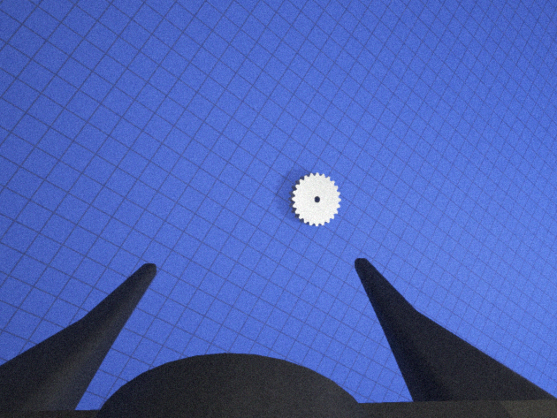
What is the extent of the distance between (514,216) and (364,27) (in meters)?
0.28

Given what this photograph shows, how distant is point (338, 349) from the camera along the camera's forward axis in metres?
0.33

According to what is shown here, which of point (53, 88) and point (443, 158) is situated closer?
point (53, 88)

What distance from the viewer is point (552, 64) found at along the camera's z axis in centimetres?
42.6

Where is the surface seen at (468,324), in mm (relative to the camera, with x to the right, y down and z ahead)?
(217, 133, 383)

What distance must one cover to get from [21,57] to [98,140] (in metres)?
0.07

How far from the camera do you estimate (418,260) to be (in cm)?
35.9

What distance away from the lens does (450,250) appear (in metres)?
0.37

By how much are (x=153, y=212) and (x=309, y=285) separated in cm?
15.6

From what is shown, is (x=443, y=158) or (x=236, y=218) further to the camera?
(x=443, y=158)

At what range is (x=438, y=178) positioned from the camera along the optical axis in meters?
0.37

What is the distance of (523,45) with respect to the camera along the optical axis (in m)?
0.41

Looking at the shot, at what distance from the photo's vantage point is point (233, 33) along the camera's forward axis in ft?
0.95

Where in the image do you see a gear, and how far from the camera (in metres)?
[321,202], 0.307 metres

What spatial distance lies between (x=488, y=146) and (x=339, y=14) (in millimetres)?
229

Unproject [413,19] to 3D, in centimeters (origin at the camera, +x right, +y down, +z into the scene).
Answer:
(14.3, -20.1, 35.3)

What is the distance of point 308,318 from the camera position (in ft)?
1.04
